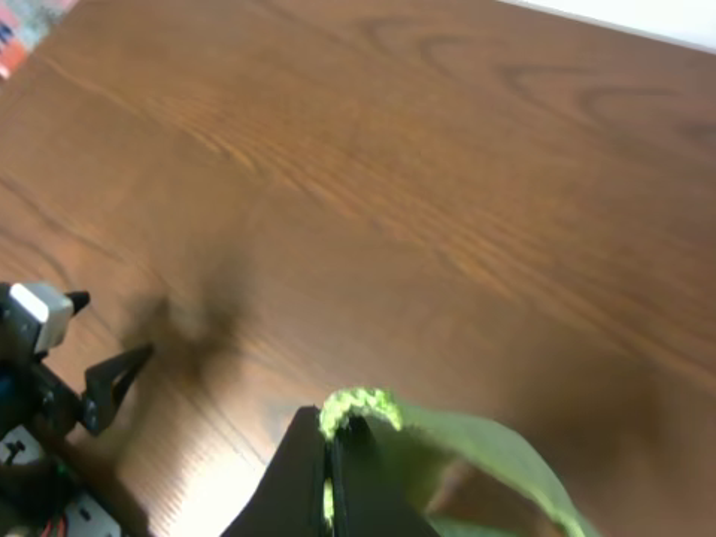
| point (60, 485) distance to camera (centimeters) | 45.6 |
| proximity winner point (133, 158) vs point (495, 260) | point (495, 260) |
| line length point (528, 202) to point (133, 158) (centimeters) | 50.2 |
